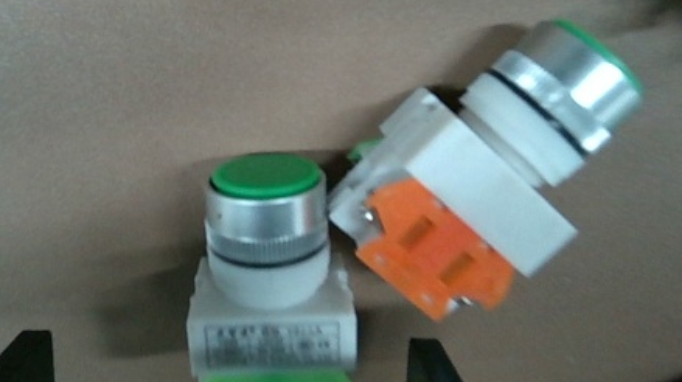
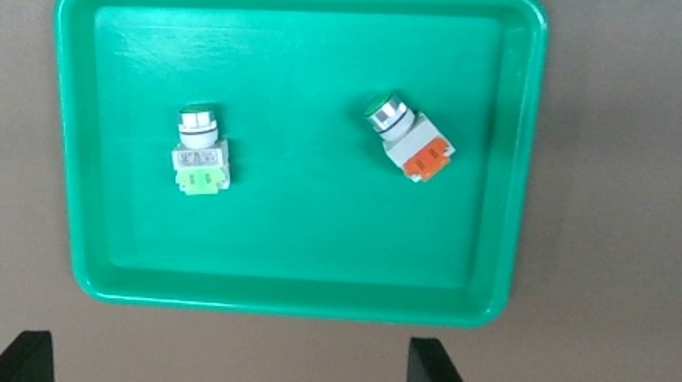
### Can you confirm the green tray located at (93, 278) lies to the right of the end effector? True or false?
false

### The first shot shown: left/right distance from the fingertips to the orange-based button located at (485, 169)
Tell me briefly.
Should be 52 millimeters to the right.

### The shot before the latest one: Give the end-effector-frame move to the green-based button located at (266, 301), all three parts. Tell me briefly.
That's 10 millimeters to the right, 32 millimeters up and 33 millimeters back.

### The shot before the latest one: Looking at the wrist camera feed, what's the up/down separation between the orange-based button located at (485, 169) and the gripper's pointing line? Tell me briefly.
A correction of 61 millimeters up.

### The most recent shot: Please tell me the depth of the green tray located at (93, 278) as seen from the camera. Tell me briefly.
Close to 481 millimeters.

